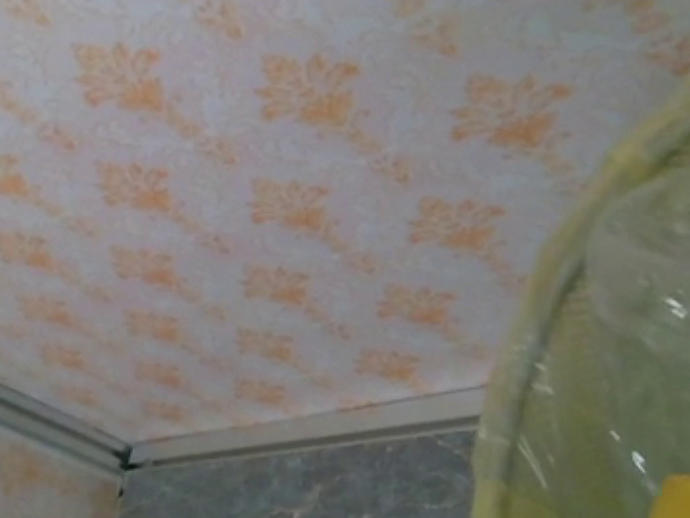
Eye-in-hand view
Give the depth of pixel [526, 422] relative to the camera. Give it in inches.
8.3
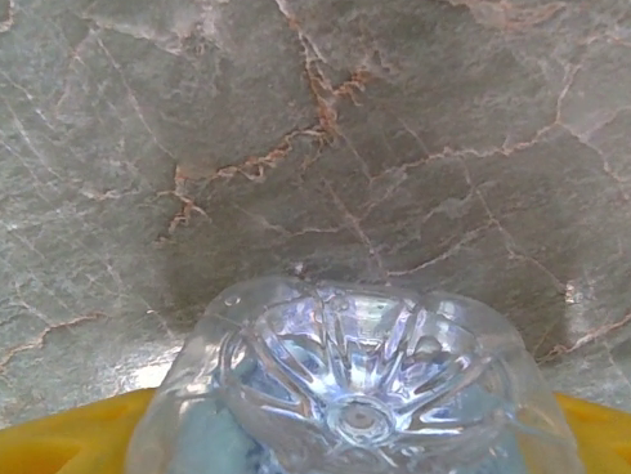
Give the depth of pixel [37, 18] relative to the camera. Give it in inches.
3.4
